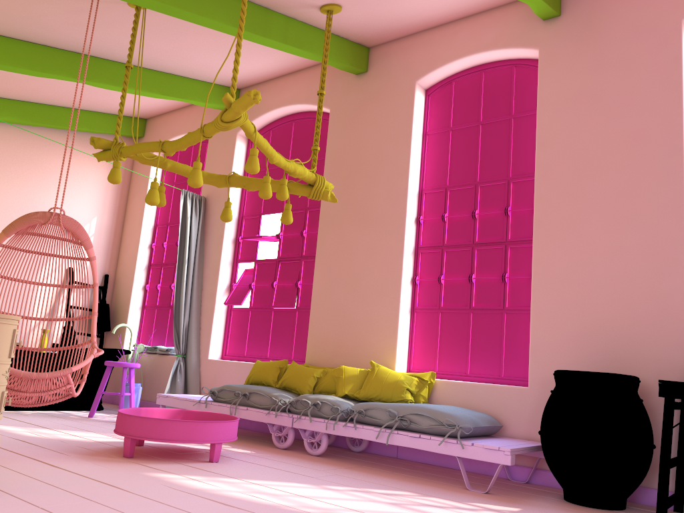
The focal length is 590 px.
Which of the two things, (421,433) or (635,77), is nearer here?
(421,433)

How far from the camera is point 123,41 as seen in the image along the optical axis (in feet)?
18.6

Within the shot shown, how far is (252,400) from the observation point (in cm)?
535

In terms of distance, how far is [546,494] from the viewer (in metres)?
4.04

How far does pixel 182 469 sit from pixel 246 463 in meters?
0.58

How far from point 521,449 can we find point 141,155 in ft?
11.8

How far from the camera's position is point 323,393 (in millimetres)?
5362

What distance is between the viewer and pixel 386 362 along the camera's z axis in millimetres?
5456

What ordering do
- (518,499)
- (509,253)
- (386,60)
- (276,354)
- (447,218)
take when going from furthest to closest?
(276,354) > (386,60) > (447,218) > (509,253) > (518,499)

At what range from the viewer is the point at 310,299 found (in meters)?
6.46

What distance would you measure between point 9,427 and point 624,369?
4854 mm

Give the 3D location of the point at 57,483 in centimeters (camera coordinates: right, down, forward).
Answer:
(-149, 115, 309)

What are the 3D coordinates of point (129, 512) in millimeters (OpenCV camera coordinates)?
(-951, 1115, 2649)

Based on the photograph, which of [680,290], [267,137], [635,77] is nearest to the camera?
[680,290]

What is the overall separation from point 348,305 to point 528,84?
8.71 feet

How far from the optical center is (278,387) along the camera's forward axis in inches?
219

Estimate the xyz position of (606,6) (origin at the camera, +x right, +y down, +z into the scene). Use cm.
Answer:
(216, -210, 484)

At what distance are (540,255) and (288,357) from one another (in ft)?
9.83

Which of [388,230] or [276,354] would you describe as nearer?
[388,230]

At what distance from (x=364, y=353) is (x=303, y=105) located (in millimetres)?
3015

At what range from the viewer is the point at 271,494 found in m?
3.27

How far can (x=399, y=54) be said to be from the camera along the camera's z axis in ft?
20.0

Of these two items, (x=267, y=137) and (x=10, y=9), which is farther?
(x=267, y=137)
